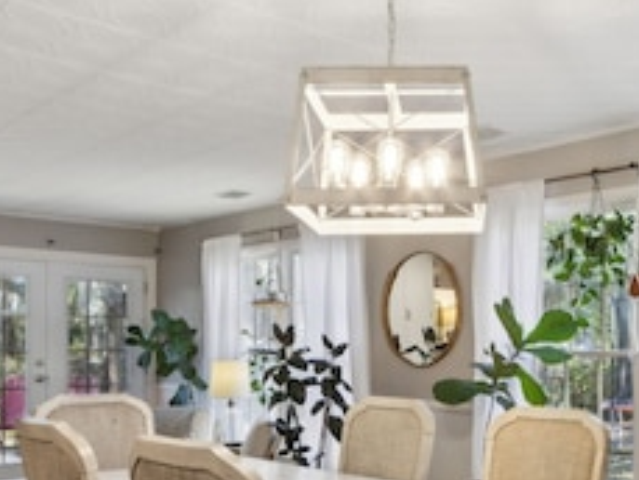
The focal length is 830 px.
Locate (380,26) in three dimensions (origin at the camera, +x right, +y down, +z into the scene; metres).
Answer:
(0.25, -0.75, 3.13)

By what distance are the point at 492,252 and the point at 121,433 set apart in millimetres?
2168

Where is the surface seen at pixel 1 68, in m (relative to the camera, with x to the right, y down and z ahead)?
(-1.23, -0.66, 3.90)

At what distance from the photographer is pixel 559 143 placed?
453 cm

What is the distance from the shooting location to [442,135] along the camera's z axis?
7.46ft

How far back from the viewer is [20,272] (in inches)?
309

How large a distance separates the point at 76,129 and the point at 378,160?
3036 mm

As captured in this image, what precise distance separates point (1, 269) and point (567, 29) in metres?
6.01

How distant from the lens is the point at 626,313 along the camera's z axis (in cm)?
409

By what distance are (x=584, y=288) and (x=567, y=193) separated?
536 mm

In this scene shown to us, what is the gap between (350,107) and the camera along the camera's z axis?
7.59ft

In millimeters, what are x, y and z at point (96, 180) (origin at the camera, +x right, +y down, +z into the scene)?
(-1429, -355, 6218)

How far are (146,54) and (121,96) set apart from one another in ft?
2.13

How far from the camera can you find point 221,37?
11.0ft

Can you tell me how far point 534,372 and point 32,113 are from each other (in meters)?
2.84

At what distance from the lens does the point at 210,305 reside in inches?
290

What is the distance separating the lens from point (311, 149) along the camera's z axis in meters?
2.28

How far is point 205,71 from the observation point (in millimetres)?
3761
